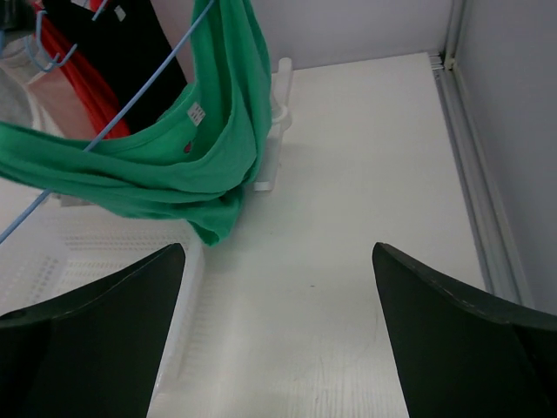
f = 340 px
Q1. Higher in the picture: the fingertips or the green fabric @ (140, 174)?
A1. The green fabric @ (140, 174) is higher in the picture.

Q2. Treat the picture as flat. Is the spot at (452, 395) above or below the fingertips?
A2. In the picture, the spot at (452, 395) is below the fingertips.

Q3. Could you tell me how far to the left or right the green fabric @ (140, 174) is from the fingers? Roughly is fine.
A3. Approximately 12 centimetres to the left.

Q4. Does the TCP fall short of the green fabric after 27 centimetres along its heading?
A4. No

